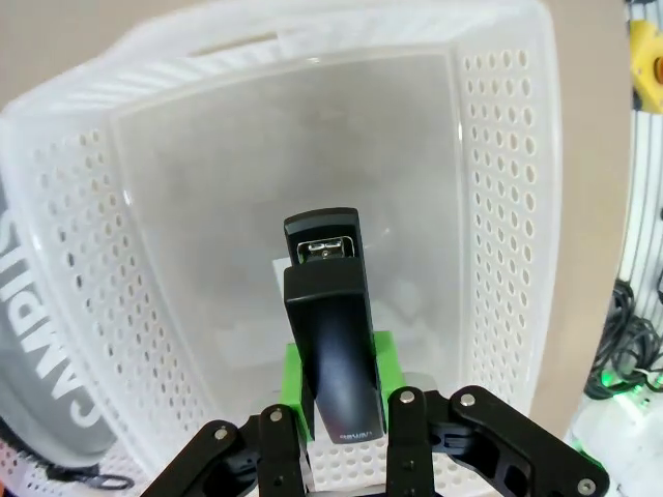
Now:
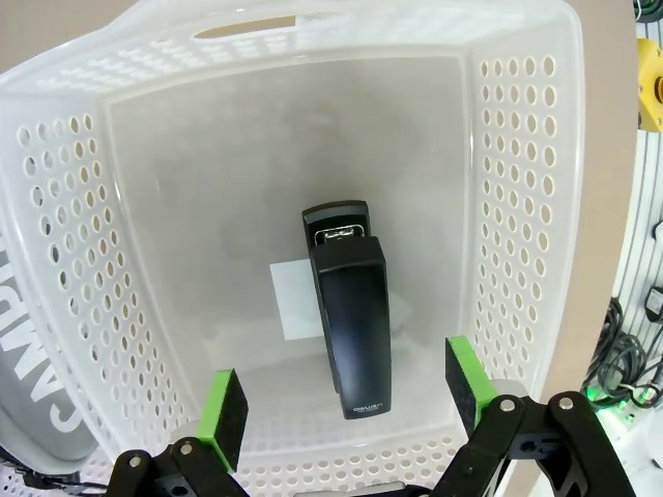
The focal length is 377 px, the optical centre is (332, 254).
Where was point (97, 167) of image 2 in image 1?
[107, 177]
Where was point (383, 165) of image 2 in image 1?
[375, 161]
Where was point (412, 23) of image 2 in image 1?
[390, 26]
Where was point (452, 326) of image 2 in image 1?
[454, 312]
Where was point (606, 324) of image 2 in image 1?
[618, 308]
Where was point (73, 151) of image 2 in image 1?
[82, 165]
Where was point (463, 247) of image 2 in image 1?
[459, 237]
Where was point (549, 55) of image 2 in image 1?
[522, 48]
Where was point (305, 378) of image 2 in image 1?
hidden
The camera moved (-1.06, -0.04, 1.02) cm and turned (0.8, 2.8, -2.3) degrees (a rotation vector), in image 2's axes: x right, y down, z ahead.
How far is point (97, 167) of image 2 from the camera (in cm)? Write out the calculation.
In image 1: (107, 177)
Lens distortion: too large to triangulate
Depth by eye ≈ 15.7 cm
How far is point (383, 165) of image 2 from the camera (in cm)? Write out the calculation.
In image 1: (375, 161)
Lens distortion: small
With the camera's turn undone = (375, 161) rotated by (-0.8, -2.8, 2.3) degrees = (360, 168)
Shift in x = 360 − 383 = -23 px
Pixels from centre = 360 − 332 = 28 px
Depth = (focal length × move right − pixels from centre × move ahead) ÷ shift = (377 × (-1.06) − 28 × 1.02) ÷ (-23) = (-399.62 − 28.56) ÷ (-23) = -428.18 ÷ (-23) = 18.6 cm
